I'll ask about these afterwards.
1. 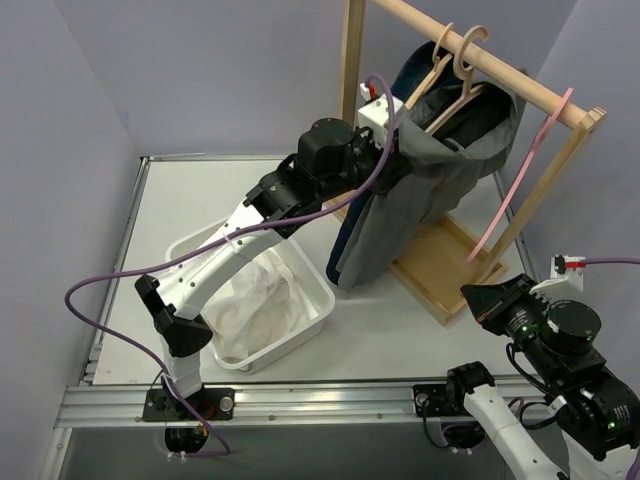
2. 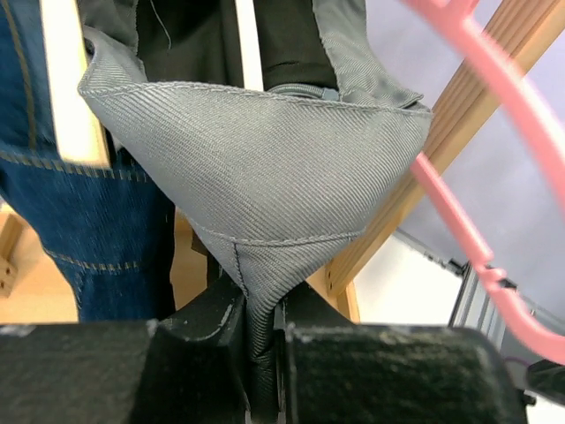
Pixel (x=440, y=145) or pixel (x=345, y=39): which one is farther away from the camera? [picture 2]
Pixel (x=440, y=145).
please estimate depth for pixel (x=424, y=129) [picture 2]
0.12 metres.
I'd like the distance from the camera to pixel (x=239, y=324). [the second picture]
0.07 metres.
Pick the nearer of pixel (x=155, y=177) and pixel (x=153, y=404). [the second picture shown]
Pixel (x=153, y=404).
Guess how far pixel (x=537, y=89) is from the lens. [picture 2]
0.45 metres.
